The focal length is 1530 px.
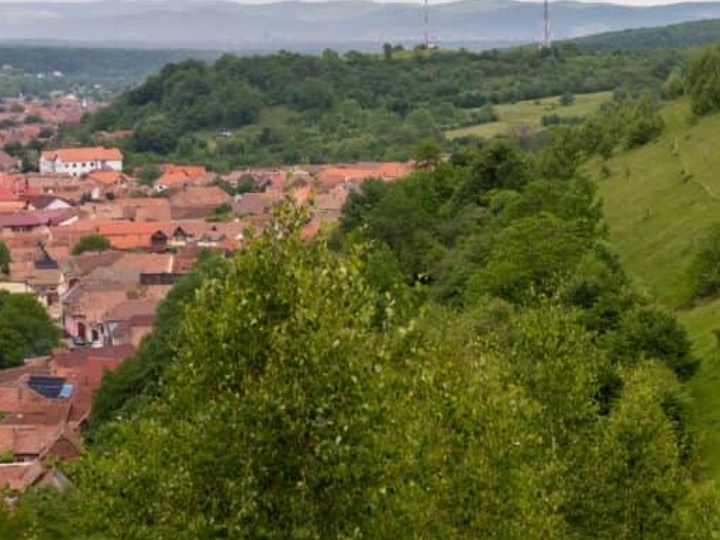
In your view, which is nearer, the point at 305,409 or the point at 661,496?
the point at 305,409

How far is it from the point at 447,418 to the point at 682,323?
44116 mm

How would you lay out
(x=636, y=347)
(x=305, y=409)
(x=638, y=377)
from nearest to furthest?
(x=305, y=409), (x=638, y=377), (x=636, y=347)

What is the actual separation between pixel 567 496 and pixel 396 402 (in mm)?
10639

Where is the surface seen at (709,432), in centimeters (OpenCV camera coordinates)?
(1258, 582, 5406)

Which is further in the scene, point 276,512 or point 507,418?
point 507,418

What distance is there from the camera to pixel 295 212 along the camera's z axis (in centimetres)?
2014

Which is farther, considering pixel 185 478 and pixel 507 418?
pixel 507 418

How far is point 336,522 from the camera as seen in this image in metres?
18.4

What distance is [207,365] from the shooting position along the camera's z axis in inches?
759

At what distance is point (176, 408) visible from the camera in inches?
794

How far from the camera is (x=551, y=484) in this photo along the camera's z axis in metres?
29.6

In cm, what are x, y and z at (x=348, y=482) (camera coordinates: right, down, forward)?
(-14, 256, 1839)

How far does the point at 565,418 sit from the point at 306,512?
50.9ft

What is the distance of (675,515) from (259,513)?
13.8 m

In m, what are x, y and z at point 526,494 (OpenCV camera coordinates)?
(2.77, 3.74, 25.29)

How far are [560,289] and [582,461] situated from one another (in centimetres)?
3606

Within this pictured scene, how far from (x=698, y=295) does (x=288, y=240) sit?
5783 cm

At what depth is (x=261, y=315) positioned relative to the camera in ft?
62.8

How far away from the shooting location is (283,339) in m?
18.6

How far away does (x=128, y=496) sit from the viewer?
2019 cm

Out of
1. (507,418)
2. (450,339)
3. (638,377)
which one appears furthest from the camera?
(638,377)

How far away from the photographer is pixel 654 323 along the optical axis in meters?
60.6
